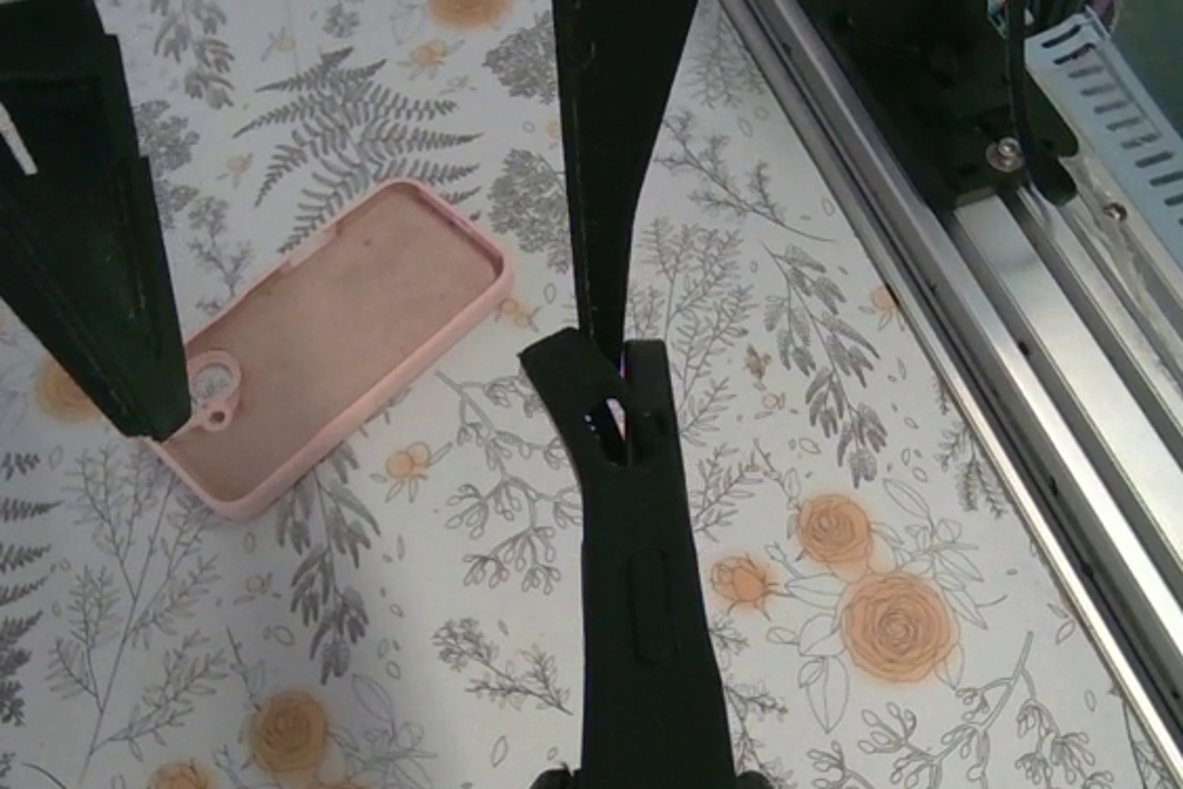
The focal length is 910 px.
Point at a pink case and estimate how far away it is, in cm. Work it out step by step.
Pixel: (321, 340)
Endpoints: (174, 469), (465, 218)
Apparent size = sqrt((465 - 174)**2 + (469 - 218)**2) = 384 px
Physical size ~ 15.4 cm
Depth = focal length * physical size / apparent size = 910 * 15.4 / 384 = 36.5 cm
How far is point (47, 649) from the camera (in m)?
0.320
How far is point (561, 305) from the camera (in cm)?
37.1
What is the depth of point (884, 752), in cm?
30.1
